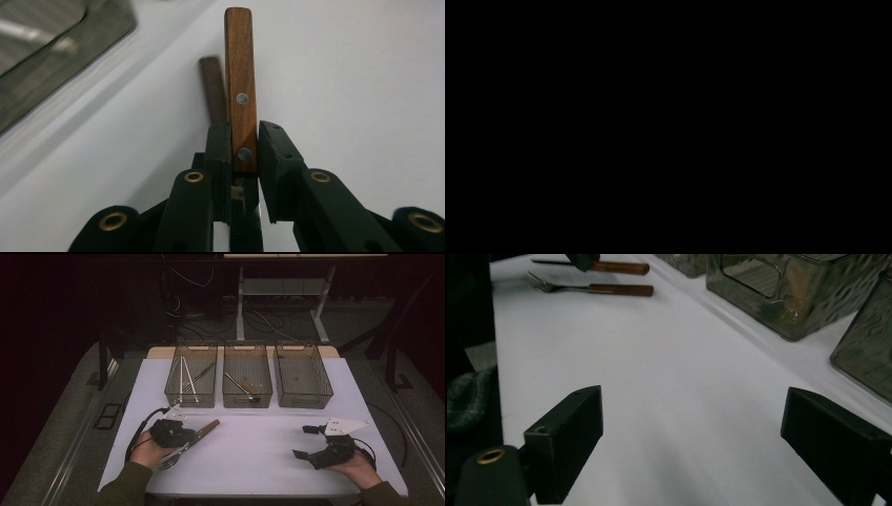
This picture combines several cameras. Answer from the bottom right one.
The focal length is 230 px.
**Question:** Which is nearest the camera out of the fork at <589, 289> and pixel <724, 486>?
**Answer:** Pixel <724, 486>.

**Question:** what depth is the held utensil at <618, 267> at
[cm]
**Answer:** Approximately 28 centimetres.

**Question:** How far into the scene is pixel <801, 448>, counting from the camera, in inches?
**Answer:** Approximately 3 inches.

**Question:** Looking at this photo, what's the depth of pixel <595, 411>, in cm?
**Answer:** Approximately 9 centimetres.

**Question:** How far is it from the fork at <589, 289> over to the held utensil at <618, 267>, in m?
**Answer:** Approximately 0.08 metres.

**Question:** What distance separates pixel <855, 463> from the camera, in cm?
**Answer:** Approximately 6 centimetres.

